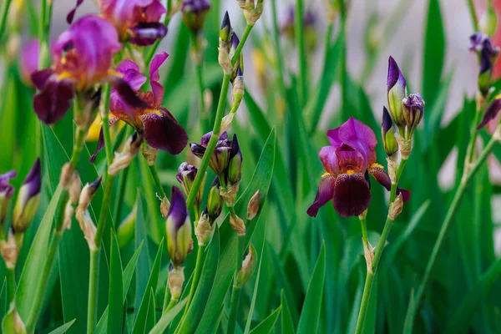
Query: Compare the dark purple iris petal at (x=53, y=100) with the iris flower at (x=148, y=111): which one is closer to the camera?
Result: The dark purple iris petal
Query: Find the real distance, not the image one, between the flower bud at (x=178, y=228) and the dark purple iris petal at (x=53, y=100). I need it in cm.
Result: 17.0 cm
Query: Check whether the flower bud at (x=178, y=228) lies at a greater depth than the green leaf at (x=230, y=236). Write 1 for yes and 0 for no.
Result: 0
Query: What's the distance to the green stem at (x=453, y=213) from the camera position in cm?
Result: 117.0 cm
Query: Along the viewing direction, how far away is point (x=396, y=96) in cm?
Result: 94.3 cm
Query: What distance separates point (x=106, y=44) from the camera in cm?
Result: 77.7 cm
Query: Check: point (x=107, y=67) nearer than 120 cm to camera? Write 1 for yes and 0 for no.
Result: 1
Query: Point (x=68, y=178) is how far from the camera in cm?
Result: 78.5 cm
